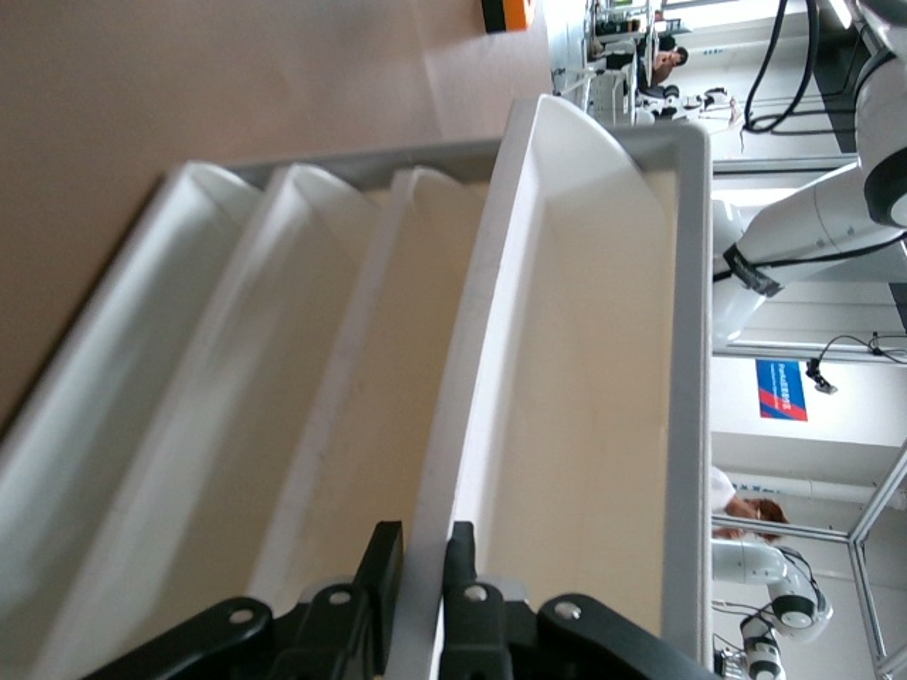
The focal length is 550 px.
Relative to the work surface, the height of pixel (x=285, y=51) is 0.0 inches.
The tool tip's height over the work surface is 8.1 inches.
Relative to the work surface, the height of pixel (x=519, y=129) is 8.5 inches.
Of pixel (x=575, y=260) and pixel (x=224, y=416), pixel (x=575, y=260) is higher.
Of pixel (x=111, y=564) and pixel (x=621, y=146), pixel (x=111, y=564) is lower.
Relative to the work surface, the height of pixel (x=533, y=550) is 8.8 inches.
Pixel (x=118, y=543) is 3.2 inches above the work surface.
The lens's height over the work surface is 10.7 inches.
